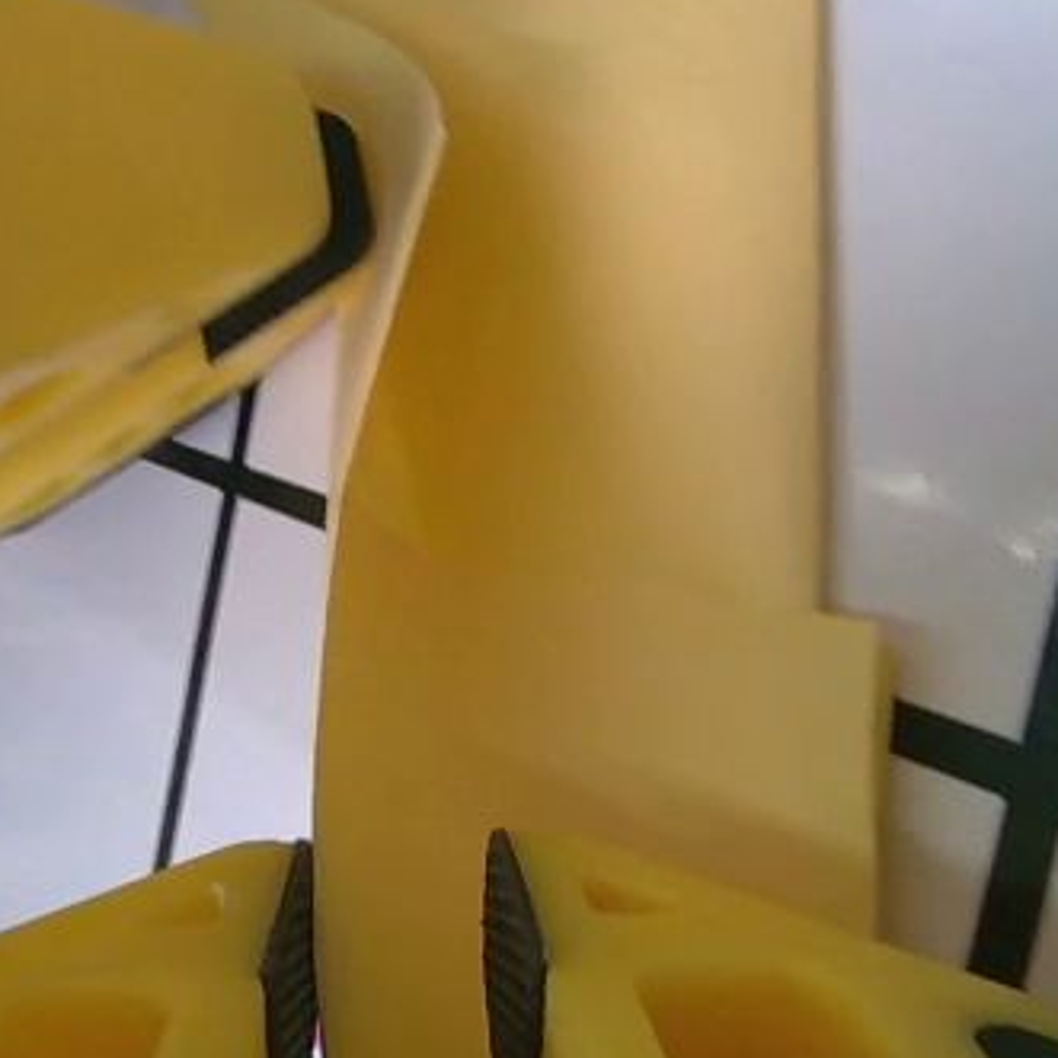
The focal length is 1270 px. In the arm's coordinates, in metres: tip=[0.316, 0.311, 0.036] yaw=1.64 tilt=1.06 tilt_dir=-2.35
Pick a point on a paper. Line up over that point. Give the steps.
Paper: at (634, 295)
Going straight down, the gripper lands at: (600, 879)
Error right in the picture ≈ 0.009 m
Error up in the picture ≈ 0.049 m
Picture right, in the arm's axes = (cos(yaw), sin(yaw)) = (cos(1.64), sin(1.64)) = (-0.069, 0.998)
Picture up, in the arm's axes = (-sin(yaw), cos(yaw)) = (-0.998, -0.069)
Move = error right × picture right + error up × picture up = 0.009 × (-0.069, 0.998) + 0.049 × (-0.998, -0.069) = (-0.050, 0.006) m
New position = tip + move = (0.316, 0.311) + (-0.050, 0.006) = (0.266, 0.317) m
Distance to move = √((-0.050)² + 0.006²) = 0.050 m
Lined up already (within 0.02 m)? 0.050 ≥ 0.02, so no
